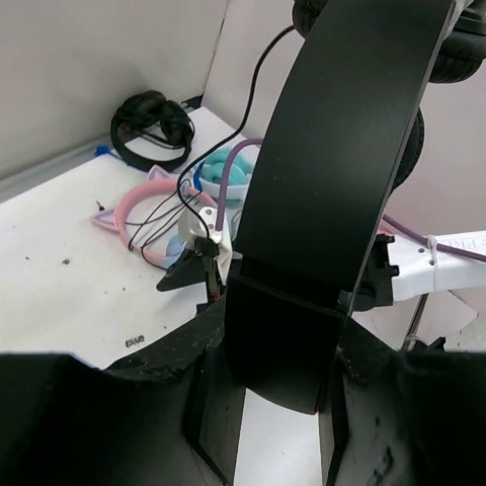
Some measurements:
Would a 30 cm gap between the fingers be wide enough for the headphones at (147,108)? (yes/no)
yes
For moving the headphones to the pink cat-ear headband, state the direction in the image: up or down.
down
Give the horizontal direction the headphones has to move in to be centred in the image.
right
